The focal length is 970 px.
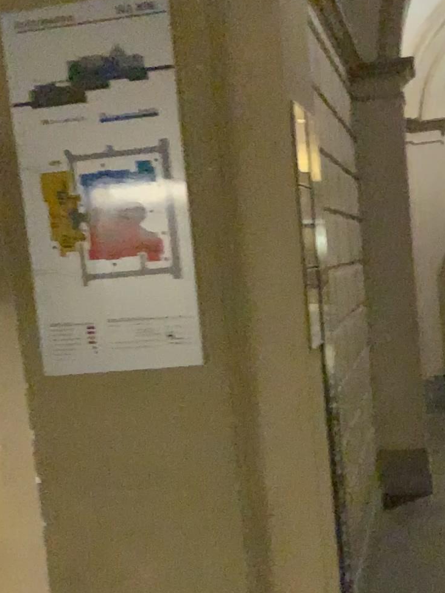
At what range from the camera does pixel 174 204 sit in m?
2.39

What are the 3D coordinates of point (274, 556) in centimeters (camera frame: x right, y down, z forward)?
(14, 68, 250)

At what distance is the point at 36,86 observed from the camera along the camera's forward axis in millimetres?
2457

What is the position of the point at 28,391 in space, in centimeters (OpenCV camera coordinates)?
(-51, 25, 253)

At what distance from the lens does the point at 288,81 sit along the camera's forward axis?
2.57 meters

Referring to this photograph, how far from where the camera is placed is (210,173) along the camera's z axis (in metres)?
2.47

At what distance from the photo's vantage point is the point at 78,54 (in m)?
2.43

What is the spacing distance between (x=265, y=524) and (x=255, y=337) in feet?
1.60

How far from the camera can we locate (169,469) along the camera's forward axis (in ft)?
8.07

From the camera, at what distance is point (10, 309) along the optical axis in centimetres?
287

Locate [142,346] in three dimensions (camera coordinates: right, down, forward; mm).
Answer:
(-202, 126, 2439)

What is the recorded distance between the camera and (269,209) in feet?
8.28

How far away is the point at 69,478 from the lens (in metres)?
2.53
